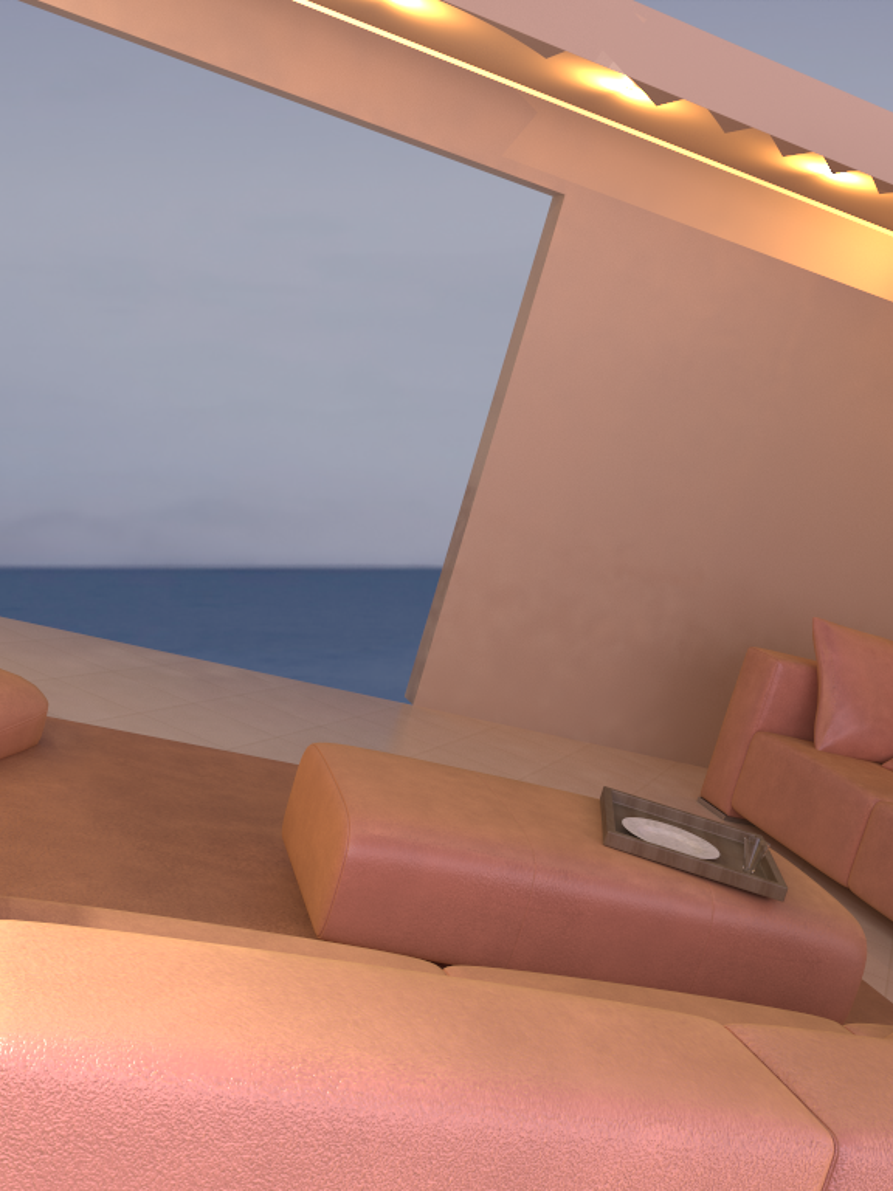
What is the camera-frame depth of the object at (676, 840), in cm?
327.2
